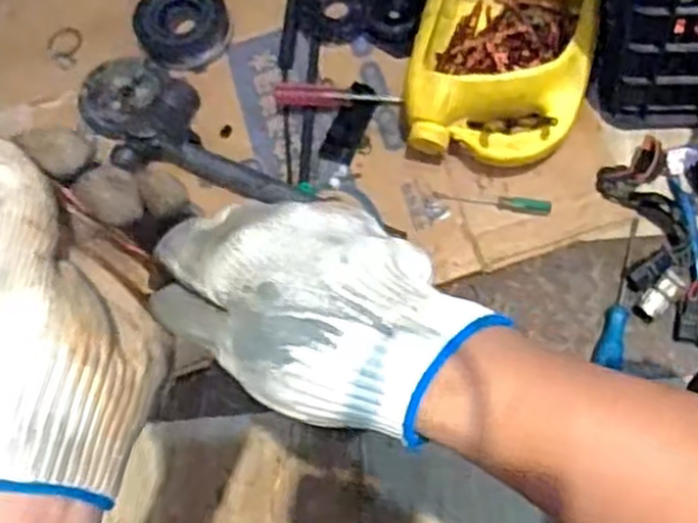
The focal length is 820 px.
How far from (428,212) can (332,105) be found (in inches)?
6.63

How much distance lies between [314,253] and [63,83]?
0.787 m

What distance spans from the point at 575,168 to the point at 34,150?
0.622 m

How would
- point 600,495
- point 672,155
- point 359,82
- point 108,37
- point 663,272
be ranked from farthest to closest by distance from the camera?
point 108,37, point 359,82, point 672,155, point 663,272, point 600,495

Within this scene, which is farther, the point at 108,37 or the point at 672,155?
the point at 108,37

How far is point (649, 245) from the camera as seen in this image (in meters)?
0.803

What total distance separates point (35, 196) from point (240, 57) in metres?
0.691

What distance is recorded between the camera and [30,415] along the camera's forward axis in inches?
12.07

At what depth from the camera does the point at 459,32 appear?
36.70 inches

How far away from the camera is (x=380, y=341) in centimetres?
30.3

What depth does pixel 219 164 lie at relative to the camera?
907 mm

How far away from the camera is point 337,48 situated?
96.0 cm

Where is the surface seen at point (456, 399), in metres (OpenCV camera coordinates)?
(0.040, 0.050, 0.295)

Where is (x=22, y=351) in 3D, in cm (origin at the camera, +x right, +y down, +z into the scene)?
(-10.9, 3.1, 30.4)

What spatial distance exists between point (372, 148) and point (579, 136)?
0.226 m

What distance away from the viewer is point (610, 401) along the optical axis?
0.283m

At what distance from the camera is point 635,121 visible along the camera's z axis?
841 millimetres

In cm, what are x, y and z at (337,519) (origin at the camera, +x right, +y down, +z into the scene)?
(-0.7, 23.8, 76.9)

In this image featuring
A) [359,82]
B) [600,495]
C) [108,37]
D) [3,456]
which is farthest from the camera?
[108,37]

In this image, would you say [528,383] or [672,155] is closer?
[528,383]

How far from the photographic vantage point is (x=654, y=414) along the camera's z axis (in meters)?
0.280

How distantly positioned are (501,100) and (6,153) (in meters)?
0.568

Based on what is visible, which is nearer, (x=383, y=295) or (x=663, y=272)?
(x=383, y=295)
